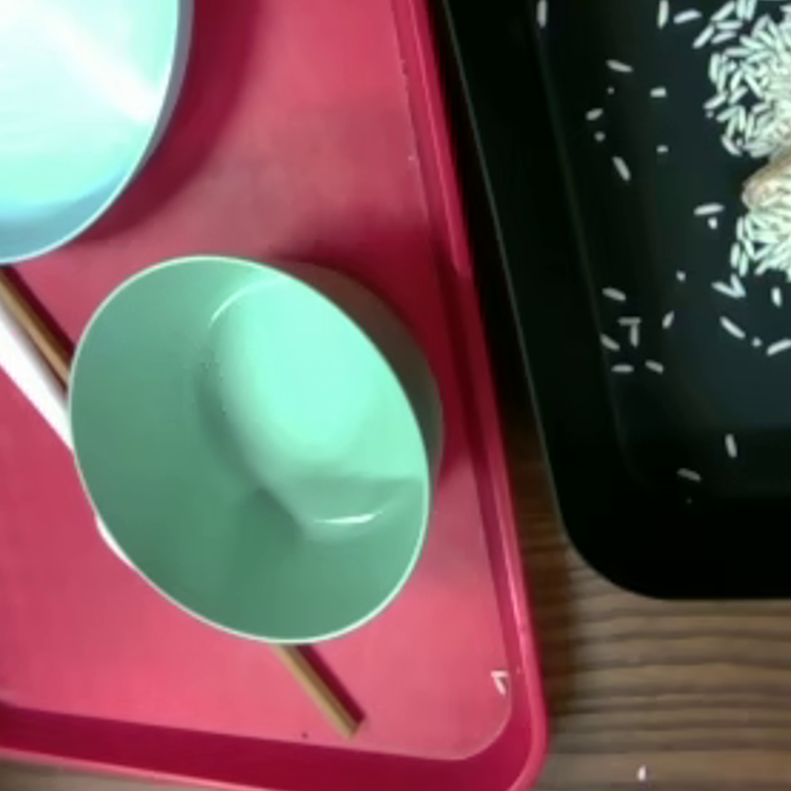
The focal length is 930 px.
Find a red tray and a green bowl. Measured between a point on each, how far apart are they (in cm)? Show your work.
Red tray: pixel (298, 172), depth ≈ 28.8 cm
Green bowl: pixel (252, 401), depth ≈ 31.3 cm
Offset across the image ≈ 7.6 cm
Depth offset = 31.3 - 28.8 = 2.5 cm
Distance = sqrt(offset across the image^2 + depth offset^2) = sqrt(7.6^2 + 2.5^2) = 8.0 cm
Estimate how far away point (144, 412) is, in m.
0.300
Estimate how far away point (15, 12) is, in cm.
31.0
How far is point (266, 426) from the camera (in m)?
0.313
